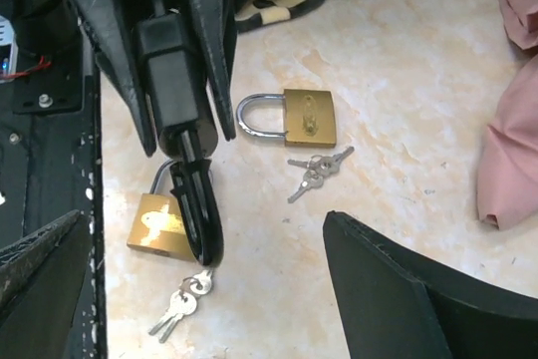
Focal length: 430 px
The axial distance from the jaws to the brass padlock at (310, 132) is 22 centimeters.
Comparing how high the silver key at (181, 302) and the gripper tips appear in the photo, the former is lower.
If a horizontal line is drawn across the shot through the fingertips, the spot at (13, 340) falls below it.
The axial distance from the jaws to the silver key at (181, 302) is 6 centimeters.
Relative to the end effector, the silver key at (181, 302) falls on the left.
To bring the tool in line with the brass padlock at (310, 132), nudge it right.
